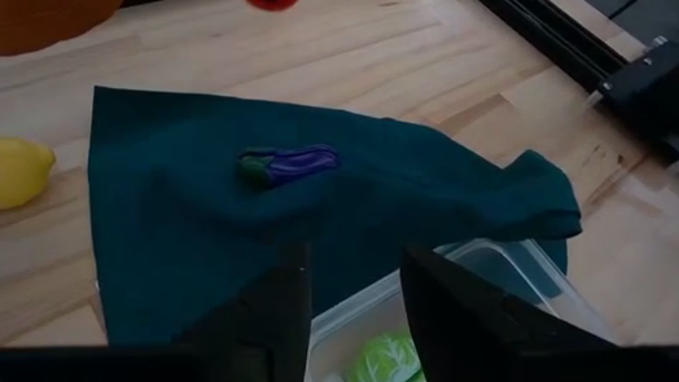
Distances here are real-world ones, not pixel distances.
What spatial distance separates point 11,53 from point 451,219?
0.703ft

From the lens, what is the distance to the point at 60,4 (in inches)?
5.79

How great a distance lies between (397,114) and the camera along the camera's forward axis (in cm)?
39.5

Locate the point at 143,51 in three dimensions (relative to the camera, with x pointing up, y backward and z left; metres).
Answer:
(0.123, -0.359, 0.172)

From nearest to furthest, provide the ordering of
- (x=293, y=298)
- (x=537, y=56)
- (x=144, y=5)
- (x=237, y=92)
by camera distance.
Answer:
(x=293, y=298) → (x=237, y=92) → (x=144, y=5) → (x=537, y=56)

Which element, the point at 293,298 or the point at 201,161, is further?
the point at 201,161

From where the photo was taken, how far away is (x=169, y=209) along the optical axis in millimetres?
273

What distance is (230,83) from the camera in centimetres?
36.3

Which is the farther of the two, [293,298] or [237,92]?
[237,92]

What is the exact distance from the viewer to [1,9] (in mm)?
148

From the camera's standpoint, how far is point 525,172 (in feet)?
0.96

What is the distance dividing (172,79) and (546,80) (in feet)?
1.33

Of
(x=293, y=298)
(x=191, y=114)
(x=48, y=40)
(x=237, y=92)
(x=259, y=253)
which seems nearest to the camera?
(x=293, y=298)

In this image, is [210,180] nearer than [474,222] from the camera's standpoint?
No

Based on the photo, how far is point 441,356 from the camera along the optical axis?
82 mm

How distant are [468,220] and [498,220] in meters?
0.01

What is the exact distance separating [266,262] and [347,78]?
21.0 centimetres

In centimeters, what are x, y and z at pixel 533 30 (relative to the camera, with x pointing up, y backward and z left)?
(19.7, -52.4, -23.7)

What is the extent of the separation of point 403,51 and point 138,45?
263 millimetres

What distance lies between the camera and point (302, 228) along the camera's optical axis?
0.27 m

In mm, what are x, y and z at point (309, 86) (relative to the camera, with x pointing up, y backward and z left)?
(96, -386, 28)

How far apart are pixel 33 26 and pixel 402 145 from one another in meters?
0.28

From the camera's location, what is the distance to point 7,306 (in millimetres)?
225
